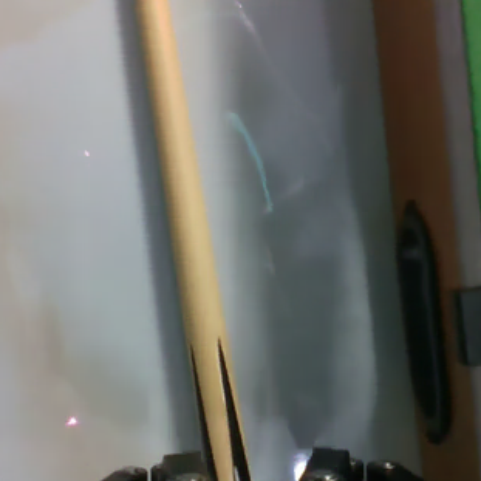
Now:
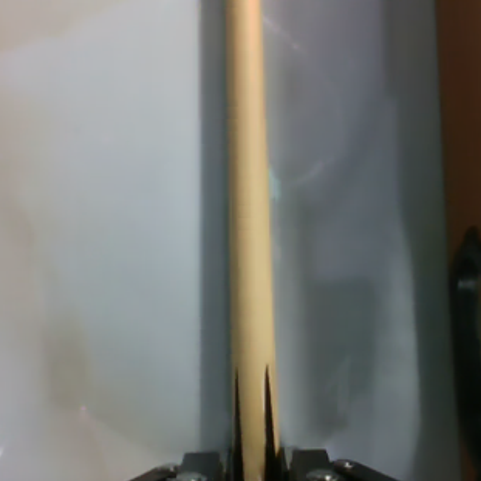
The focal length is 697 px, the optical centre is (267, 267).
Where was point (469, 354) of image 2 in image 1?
[415, 320]
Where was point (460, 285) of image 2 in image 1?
[405, 255]
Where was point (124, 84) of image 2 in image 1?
[88, 84]
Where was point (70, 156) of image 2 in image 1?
[40, 153]
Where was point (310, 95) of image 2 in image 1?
[260, 87]
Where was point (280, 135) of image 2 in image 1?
[235, 125]
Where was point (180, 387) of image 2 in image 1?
[151, 364]
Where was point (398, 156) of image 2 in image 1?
[345, 141]
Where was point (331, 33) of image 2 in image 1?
[278, 30]
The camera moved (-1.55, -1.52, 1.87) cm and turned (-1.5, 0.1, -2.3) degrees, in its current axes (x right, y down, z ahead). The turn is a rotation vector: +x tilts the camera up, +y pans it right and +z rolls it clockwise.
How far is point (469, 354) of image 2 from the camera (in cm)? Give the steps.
Match in image 1: (415, 320)
Lens distortion: small
With the camera's turn undone = (415, 320) rotated by (1.5, -0.1, 2.3) degrees = (412, 308)
Parallax in x = 412 - 469 = -57 px
Pixels from centre = 412 - 267 = 145 px
Depth = (focal length · move right - pixels from centre · move ahead) / parallax = (697 · (-1.55) - 145 · 1.87) / (-57) = (-1080.35 - 271.15) / (-57) = -1351.5 / (-57) = 23.7 cm
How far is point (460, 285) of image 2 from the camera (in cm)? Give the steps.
Match in image 1: (405, 255)
Lens distortion: small
With the camera's turn undone = (405, 255) rotated by (1.5, -0.1, 2.3) degrees = (405, 242)
Parallax in x = 405 - 460 = -55 px
Pixels from centre = 405 - 267 = 138 px
Depth = (focal length · move right - pixels from centre · move ahead) / parallax = (697 · (-1.55) - 138 · 1.87) / (-55) = (-1080.35 - 258.06) / (-55) = -1338.41 / (-55) = 24.3 cm
